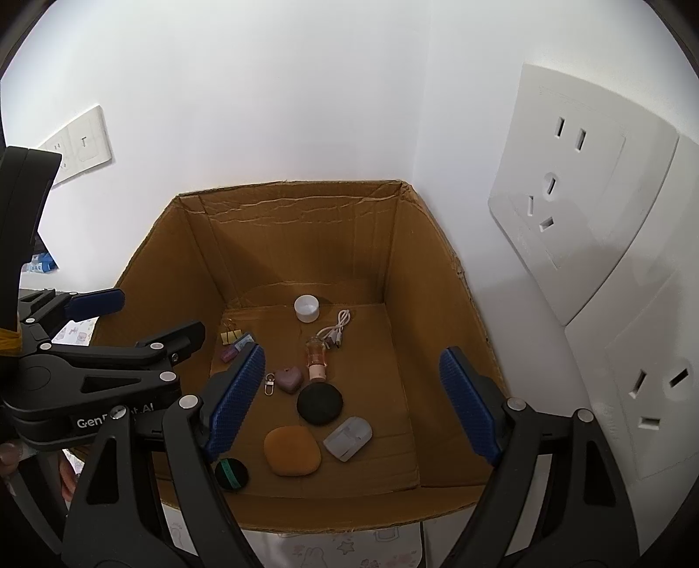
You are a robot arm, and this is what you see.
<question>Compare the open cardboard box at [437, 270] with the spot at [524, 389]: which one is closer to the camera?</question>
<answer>It's the spot at [524, 389].</answer>
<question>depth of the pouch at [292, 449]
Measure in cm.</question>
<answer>Roughly 25.5 cm.</answer>
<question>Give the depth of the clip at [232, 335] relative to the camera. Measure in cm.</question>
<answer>Close to 36.3 cm.</answer>
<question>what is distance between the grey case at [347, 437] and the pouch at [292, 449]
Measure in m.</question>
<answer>My estimate is 0.066 m.</answer>
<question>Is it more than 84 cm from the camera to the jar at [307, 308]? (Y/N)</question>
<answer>N</answer>
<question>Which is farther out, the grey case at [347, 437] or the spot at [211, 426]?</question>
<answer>I'd go with the grey case at [347, 437].</answer>
